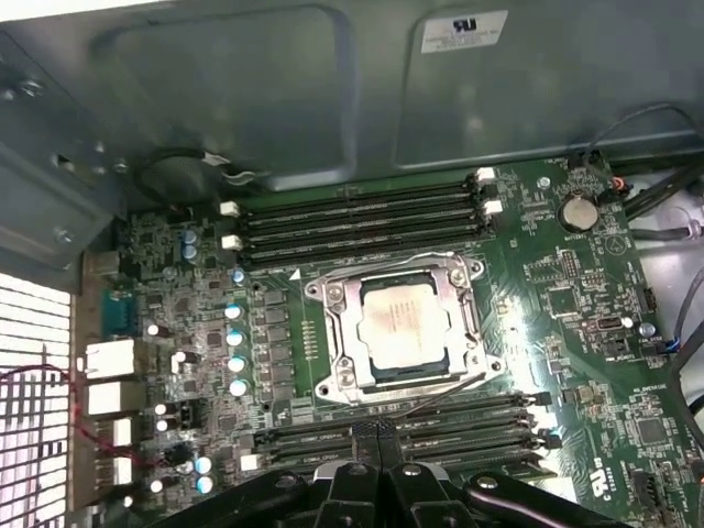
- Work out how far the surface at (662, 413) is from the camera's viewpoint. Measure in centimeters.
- Measured from the camera, the surface at (662, 413) is 23.0 cm away.
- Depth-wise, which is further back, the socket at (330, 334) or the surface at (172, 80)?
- Comparing the surface at (172, 80) and the socket at (330, 334), the more distant object is the socket at (330, 334).
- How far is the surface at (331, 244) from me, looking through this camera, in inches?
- The z-distance from the camera to the surface at (331, 244) is 10.1 in.
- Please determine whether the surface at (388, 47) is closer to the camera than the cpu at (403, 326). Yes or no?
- yes
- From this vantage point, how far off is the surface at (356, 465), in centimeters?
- The camera sees the surface at (356, 465) at a depth of 11.5 cm.
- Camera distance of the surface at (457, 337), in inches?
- The surface at (457, 337) lies at roughly 9.2 in from the camera.
